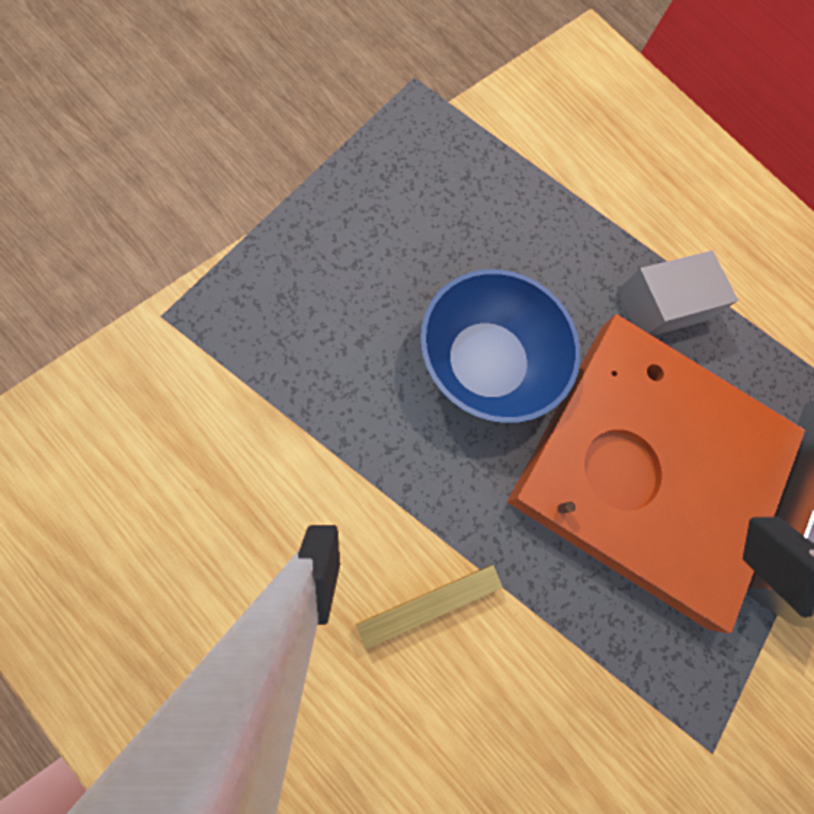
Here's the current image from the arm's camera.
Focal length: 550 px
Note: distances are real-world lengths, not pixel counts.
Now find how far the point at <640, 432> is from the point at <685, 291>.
9.9 cm.
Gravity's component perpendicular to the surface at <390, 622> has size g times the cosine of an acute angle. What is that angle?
0°.
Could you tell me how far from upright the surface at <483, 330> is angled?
89°.
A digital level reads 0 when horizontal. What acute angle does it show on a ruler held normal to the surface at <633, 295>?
0°.
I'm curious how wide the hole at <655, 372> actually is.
1.2 cm.
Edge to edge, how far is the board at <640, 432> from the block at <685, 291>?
0.7 cm.
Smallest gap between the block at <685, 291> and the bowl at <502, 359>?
6.0 cm.
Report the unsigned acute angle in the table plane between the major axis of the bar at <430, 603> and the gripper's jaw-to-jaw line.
21°.
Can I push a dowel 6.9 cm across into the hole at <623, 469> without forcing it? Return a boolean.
False
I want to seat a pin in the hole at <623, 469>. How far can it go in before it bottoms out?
0.7 cm.
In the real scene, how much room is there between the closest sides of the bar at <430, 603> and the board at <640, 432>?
3.7 cm.
